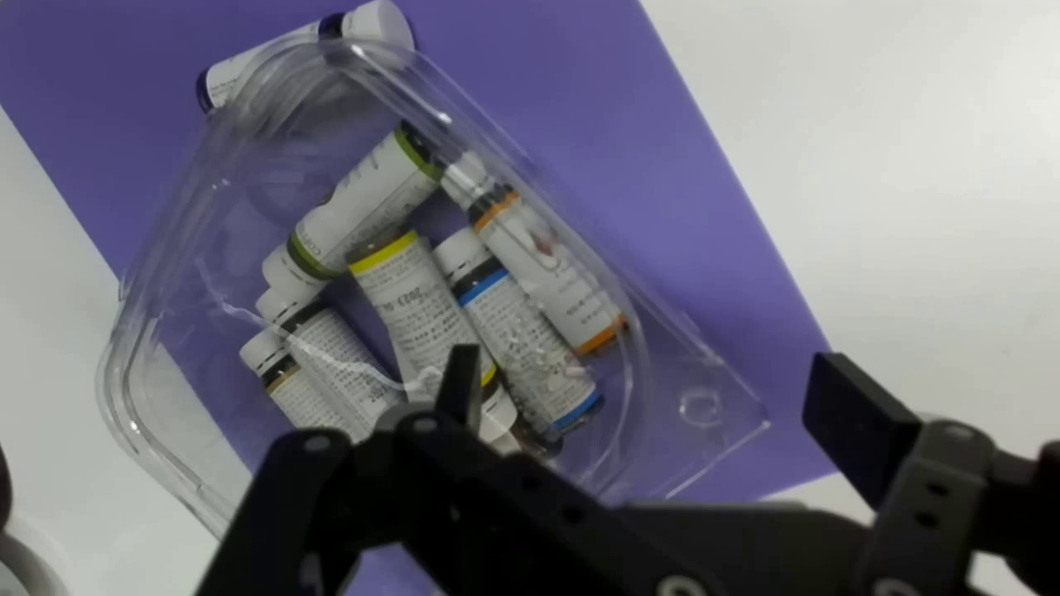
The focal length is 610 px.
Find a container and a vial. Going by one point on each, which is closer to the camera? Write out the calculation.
Container: at (288, 137), depth: about 22.3 cm
Vial: at (513, 230), depth: about 19.6 cm
Compare the depths: 19.6 < 22.3
Closer: vial
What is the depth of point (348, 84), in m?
0.20
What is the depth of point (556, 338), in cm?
20.9
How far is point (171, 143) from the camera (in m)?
0.25
